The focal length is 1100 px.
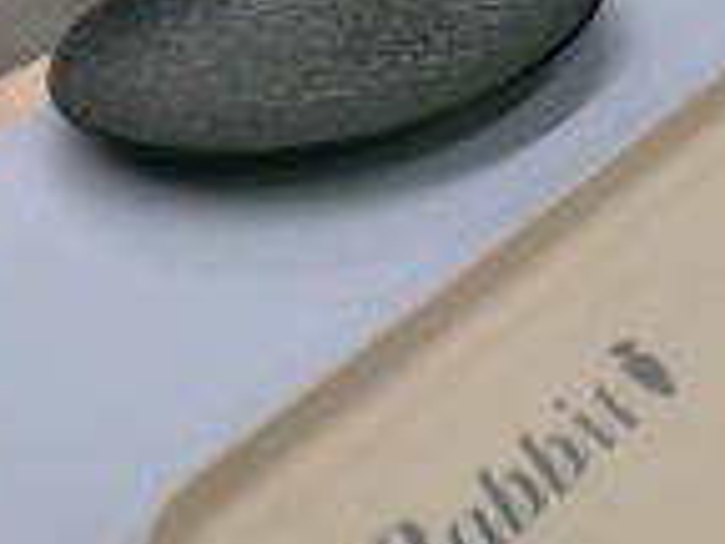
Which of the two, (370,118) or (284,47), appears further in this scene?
(284,47)

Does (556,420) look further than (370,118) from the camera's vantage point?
No

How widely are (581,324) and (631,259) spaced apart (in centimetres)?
2.8

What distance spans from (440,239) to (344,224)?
3.1 centimetres

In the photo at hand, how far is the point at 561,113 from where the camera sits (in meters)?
0.362

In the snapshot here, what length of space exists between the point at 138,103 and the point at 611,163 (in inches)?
6.65

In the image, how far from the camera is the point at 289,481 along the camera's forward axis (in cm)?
24.4

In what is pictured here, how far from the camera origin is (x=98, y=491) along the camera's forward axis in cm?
25.4

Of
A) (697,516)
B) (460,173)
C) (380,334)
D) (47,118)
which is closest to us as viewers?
(697,516)

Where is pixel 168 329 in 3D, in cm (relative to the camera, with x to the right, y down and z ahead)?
(-5.4, 1.6, 30.0)

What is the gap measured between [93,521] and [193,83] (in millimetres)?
203

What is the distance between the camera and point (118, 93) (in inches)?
15.41

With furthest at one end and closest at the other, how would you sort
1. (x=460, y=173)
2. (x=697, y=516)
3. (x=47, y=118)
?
(x=47, y=118)
(x=460, y=173)
(x=697, y=516)

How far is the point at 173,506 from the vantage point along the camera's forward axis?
0.229 m

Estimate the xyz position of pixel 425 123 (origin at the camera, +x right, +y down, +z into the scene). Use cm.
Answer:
(1.8, -4.6, 33.9)

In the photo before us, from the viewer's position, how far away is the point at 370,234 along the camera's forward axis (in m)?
0.323

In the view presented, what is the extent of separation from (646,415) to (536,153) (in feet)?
0.387

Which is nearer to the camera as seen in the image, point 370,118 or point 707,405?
point 707,405

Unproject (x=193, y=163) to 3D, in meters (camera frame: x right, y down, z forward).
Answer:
(-0.059, -0.038, 0.374)

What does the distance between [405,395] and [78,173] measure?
0.176m

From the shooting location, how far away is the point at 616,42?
39.4 cm

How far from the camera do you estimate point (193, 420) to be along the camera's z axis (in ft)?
0.885

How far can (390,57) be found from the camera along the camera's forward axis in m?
0.400
